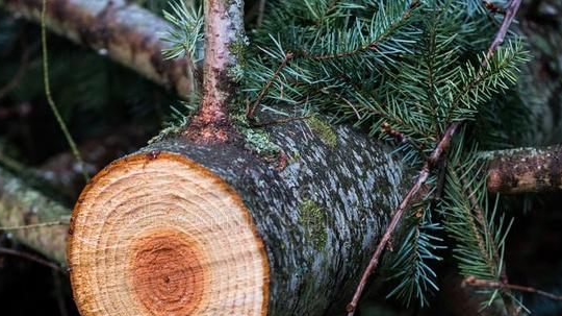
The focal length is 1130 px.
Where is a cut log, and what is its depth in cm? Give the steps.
Position in the image: (227, 245)
Opposite edges: (80, 308), (402, 173)
Size in the image = sqrt((402 - 80)**2 + (308 - 173)**2) = 349 px
Real size ~ 33.7 cm
Depth = focal length * real size / size in the image = 1130 * 33.7 / 349 = 109.1 cm
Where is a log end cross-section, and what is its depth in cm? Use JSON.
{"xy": [168, 269], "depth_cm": 108.4}
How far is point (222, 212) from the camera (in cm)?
104.8
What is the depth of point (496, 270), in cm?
122.3
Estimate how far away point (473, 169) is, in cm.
127.8
